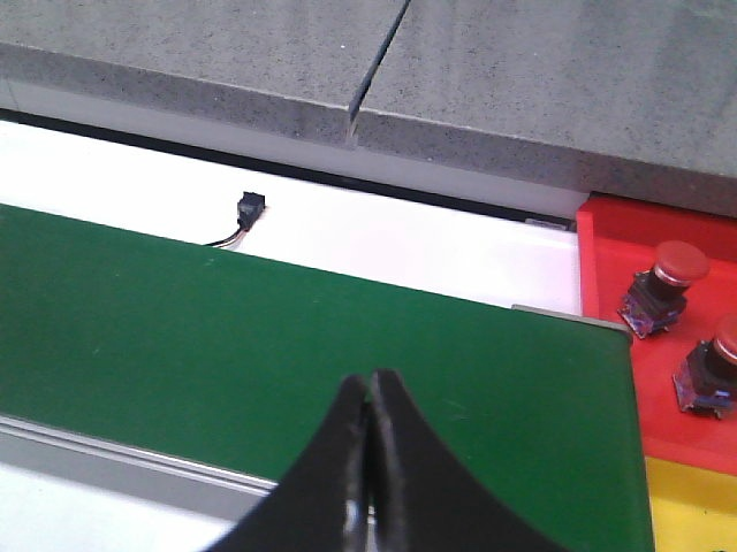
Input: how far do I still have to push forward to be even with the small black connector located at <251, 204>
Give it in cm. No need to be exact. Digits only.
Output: 41
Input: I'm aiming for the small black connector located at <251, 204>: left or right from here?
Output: left
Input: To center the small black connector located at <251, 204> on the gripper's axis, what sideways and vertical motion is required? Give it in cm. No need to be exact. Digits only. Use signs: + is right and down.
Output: [-11, 6]
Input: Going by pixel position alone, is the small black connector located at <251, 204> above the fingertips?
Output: yes
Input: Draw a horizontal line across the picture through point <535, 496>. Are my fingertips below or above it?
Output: above
